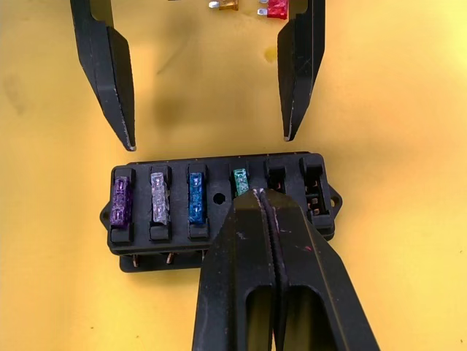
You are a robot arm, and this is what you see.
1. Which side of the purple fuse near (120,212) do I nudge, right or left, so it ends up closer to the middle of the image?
left
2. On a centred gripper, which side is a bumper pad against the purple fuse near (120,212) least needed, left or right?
right
